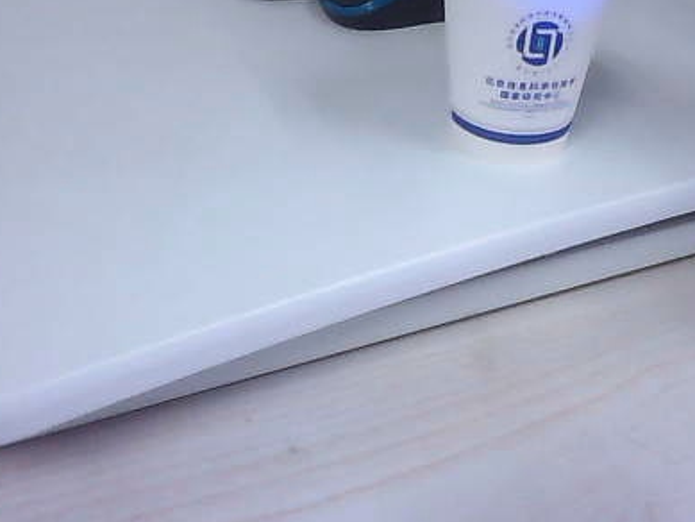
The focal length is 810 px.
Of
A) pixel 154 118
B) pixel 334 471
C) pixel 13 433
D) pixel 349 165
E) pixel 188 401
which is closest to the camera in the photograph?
pixel 13 433

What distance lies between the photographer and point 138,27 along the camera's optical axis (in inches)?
17.86

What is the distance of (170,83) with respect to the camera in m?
0.397

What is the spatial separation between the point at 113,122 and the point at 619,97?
0.240m

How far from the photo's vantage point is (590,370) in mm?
318

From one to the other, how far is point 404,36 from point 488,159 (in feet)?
0.473

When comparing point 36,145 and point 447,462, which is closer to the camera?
point 447,462

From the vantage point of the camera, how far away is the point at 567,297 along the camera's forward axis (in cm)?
35.4

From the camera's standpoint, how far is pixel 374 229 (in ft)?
0.986

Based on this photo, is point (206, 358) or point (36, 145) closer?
point (206, 358)

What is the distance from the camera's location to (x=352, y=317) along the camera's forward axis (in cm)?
30.4

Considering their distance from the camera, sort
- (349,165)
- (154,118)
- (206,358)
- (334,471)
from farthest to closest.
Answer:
(154,118) > (349,165) > (334,471) > (206,358)

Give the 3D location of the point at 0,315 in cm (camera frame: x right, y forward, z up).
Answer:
(-10.4, 26.3, -1.6)

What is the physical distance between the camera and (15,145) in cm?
34.6

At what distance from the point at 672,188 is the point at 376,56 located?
0.178 metres

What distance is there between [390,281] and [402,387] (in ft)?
0.169

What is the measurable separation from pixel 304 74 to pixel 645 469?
248 millimetres

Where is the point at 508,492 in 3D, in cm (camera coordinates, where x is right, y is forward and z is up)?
(5.4, 27.2, -7.9)

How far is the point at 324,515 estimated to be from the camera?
267mm

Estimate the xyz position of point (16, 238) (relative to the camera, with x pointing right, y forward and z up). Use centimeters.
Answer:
(-11.2, 29.5, 0.8)

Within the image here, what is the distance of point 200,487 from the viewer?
27.7cm

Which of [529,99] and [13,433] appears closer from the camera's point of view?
[13,433]

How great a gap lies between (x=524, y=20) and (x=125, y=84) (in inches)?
7.75
